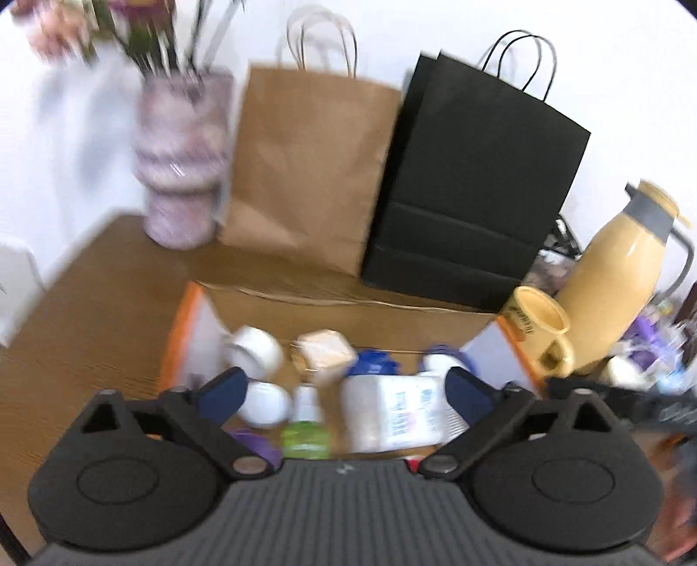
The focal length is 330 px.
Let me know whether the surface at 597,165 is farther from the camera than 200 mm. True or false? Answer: true
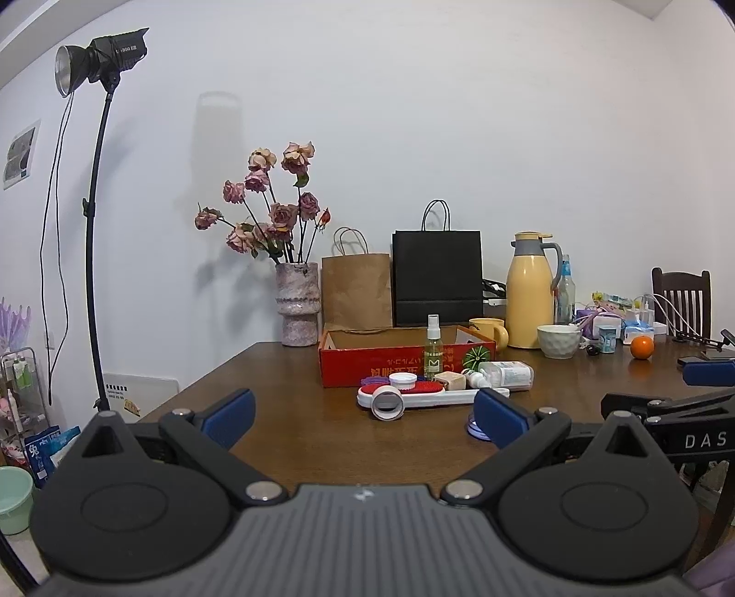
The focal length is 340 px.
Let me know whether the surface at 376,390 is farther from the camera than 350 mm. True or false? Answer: true
